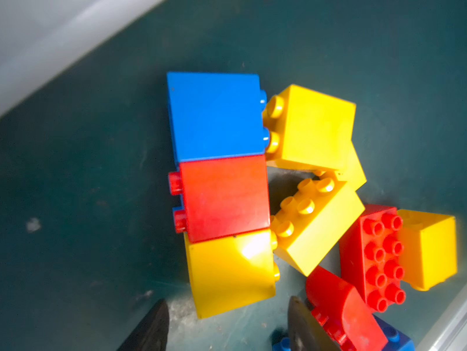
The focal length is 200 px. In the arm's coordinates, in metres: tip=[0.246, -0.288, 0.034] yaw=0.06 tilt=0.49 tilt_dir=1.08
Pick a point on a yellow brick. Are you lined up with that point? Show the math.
Yellow brick: pixel (233, 273)
Spot straight below the gripper: (226, 299)
Offset right in the image ≈ 0.003 m
Offset up in the image ≈ 0.014 m
Image right, in the arm's axes = (cos(yaw), sin(yaw)) = (cos(0.06), sin(0.06)) = (0.998, 0.060)
Image up, in the arm's axes = (-sin(yaw), cos(yaw)) = (-0.060, 0.998)
Move = offset right * image right + offset up * image up = 0.003 * (0.998, 0.060) + 0.014 * (-0.060, 0.998) = (0.002, 0.014) m
New position = tip + move = (0.246, -0.288) + (0.002, 0.014) = (0.248, -0.274) m
Length of the move = sqrt(0.002^2 + 0.014^2) = 0.014 m
Lined up (within 0.02 m)? 0.014 < 0.02, so yes
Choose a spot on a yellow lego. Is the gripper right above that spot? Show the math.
Yellow lego: pixel (428, 232)
Spot straight below the gripper: (226, 299)
Offset right in the image ≈ 0.136 m
Offset up in the image ≈ 0.020 m
Image right, in the arm's axes = (cos(yaw), sin(yaw)) = (cos(0.06), sin(0.06)) = (0.998, 0.060)
Image up, in the arm's axes = (-sin(yaw), cos(yaw)) = (-0.060, 0.998)
Move = offset right * image right + offset up * image up = 0.136 * (0.998, 0.060) + 0.020 * (-0.060, 0.998) = (0.135, 0.028) m
New position = tip + move = (0.246, -0.288) + (0.135, 0.028) = (0.381, -0.260) m
Length of the move = sqrt(0.135^2 + 0.028^2) = 0.138 m
Lined up (within 0.02 m)? 0.138 >= 0.02, so no
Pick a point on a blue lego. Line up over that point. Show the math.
Blue lego: pixel (216, 103)
Spot straight below the gripper: (226, 299)
Offset right in the image ≈ -0.005 m
Offset up in the image ≈ 0.083 m
Image right, in the arm's axes = (cos(yaw), sin(yaw)) = (cos(0.06), sin(0.06)) = (0.998, 0.060)
Image up, in the arm's axes = (-sin(yaw), cos(yaw)) = (-0.060, 0.998)
Move = offset right * image right + offset up * image up = -0.005 * (0.998, 0.060) + 0.083 * (-0.060, 0.998) = (-0.010, 0.083) m
New position = tip + move = (0.246, -0.288) + (-0.010, 0.083) = (0.236, -0.205) m
Length of the move = sqrt((-0.010)^2 + 0.083^2) = 0.084 m
Lined up already (within 0.02 m)? 0.084 >= 0.02, so no
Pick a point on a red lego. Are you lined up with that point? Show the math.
Red lego: pixel (371, 247)
Spot straight below the gripper: (226, 299)
Offset right in the image ≈ 0.100 m
Offset up in the image ≈ 0.011 m
Image right, in the arm's axes = (cos(yaw), sin(yaw)) = (cos(0.06), sin(0.06)) = (0.998, 0.060)
Image up, in the arm's axes = (-sin(yaw), cos(yaw)) = (-0.060, 0.998)
Move = offset right * image right + offset up * image up = 0.100 * (0.998, 0.060) + 0.011 * (-0.060, 0.998) = (0.099, 0.017) m
New position = tip + move = (0.246, -0.288) + (0.099, 0.017) = (0.345, -0.271) m
Length of the move = sqrt(0.099^2 + 0.017^2) = 0.100 m
Lined up (within 0.02 m)? 0.100 >= 0.02, so no
